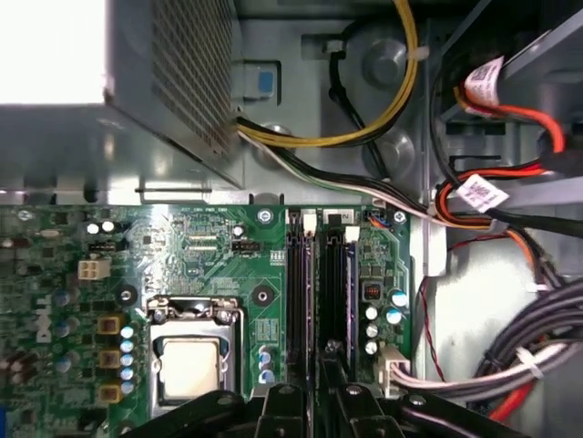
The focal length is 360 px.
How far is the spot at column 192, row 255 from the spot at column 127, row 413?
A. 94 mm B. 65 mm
A. 94 mm
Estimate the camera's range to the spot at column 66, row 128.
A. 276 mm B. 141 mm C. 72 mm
C. 72 mm
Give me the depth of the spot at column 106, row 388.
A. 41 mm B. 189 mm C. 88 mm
B. 189 mm
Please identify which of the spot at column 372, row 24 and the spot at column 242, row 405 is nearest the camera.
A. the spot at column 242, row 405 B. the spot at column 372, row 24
A. the spot at column 242, row 405
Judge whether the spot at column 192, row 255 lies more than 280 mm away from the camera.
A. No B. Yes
A. No
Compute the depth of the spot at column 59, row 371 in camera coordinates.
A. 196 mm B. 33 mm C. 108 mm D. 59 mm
A. 196 mm
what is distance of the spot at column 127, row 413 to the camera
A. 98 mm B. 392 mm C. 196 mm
C. 196 mm
